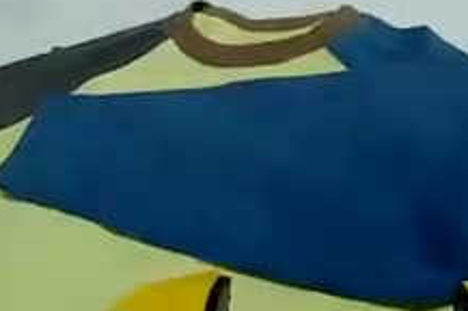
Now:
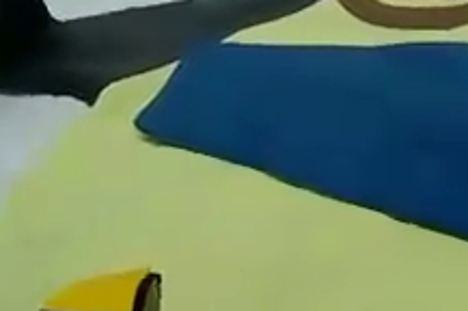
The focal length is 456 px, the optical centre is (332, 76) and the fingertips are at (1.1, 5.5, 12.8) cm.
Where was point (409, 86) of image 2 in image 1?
[234, 128]
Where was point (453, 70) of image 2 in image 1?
[282, 106]
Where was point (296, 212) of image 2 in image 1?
[130, 264]
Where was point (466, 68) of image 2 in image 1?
[295, 103]
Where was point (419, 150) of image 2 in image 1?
[245, 194]
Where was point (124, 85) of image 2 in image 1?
out of view
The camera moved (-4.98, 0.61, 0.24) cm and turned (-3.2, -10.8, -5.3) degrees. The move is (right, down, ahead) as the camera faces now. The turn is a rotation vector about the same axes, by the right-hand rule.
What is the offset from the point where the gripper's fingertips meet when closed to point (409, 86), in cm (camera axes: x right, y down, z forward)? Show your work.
Match in image 1: (234, 128)
Lens distortion: small
Without the rotation = (234, 128) rotated by (3.2, 10.8, 5.3) degrees = (318, 96)
Shift in x = 318 − 409 = -91 px
Pixels from centre = 318 − 332 = -14 px
Depth = (focal length × move right − pixels from centre × move ahead) ÷ shift = (456 × (-4.98) − (-14) × 0.24) ÷ (-91) = (-2270.88 − (-3.36)) ÷ (-91) = -2267.52 ÷ (-91) = 24.9 cm
Right of the camera = (x − centre x) × depth ÷ focal length = (409 − 332) × 24.9 ÷ 456 = 4.2 cm
Down from the camera = (y − centre y) × depth ÷ focal length = (86 − 76) × 24.9 ÷ 456 = 0.5 cm
Offset = (right, down, depth) − fingertips = (4.2, 0.5, 24.9) − (1.1, 5.5, 12.8) = (3.1, -5.0, 12.1) cm
Is that point where the fingertips would close? no
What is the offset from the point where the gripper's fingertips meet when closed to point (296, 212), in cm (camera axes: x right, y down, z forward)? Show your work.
Match in image 1: (130, 264)
Lens distortion: too large to triangulate
Depth ≈ 20.2 cm
Right of the camera ≈ -1.6 cm
Down from the camera ≈ 6.2 cm
Offset = (right, down, depth) − fingertips = (-1.6, 6.2, 20.2) − (1.1, 5.5, 12.8) = (-2.7, 0.7, 7.4) cm
Is that point where the fingertips would close? no
